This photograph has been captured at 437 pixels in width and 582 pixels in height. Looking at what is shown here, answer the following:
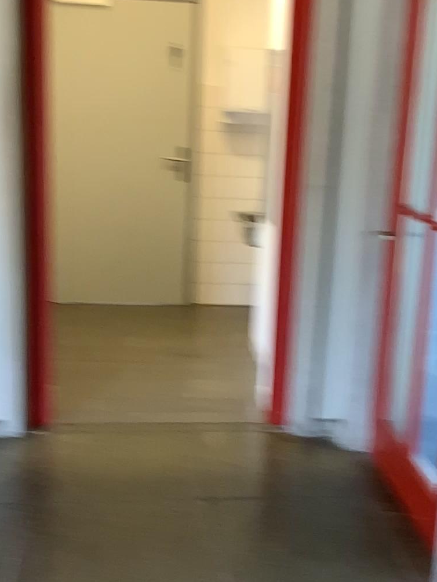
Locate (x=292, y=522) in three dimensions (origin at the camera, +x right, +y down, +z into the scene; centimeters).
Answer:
(27, 84, 330)

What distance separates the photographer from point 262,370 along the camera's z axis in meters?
4.60

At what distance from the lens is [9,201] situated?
12.7 feet

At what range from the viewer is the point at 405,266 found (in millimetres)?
3533

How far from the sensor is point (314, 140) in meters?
3.93

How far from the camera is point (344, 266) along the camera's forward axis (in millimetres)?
3951

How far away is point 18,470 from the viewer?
365 cm

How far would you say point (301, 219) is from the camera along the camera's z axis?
13.2 ft

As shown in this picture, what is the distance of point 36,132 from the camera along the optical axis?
387 centimetres

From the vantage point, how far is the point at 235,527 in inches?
128
